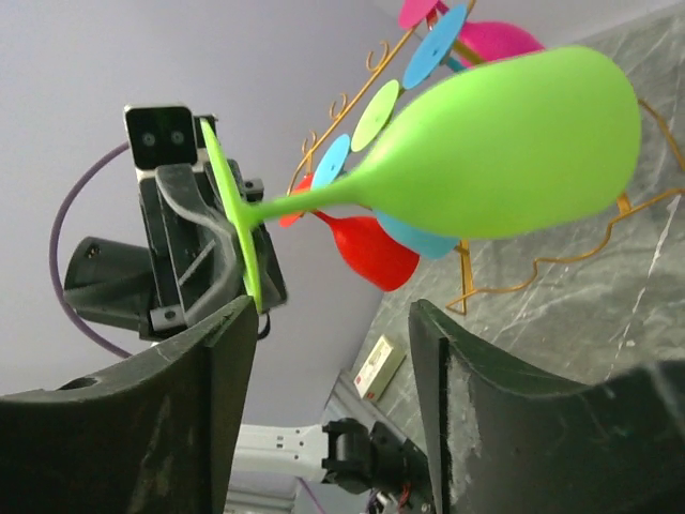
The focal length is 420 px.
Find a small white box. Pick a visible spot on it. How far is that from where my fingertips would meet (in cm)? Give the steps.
Where the fingertips would meet: at (341, 301), depth ≈ 14.9 cm
Small white box: at (383, 361), depth ≈ 75.3 cm
Forward = object depth − fingertip depth = 75.3 − 14.9 = 60.4 cm
Right of the fingertips ≈ 6.2 cm
Down from the fingertips ≈ 17.5 cm
Straight-line distance = √(forward² + right² + down²) = √(60.4² + 6.2² + 17.5²) = 63.2 cm
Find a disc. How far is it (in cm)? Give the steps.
Position in the image: (377, 115)
Edges: (354, 151), (397, 81)
Size in the image = √((397 − 354)² + (151 − 81)²) = 82 px
Real size ≈ 7.4 cm
Depth = focal length × real size / size in the image = 420 × 7.4 / 82 = 37.9 cm
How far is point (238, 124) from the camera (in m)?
0.775
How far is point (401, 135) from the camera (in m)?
0.177
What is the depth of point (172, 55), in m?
0.720
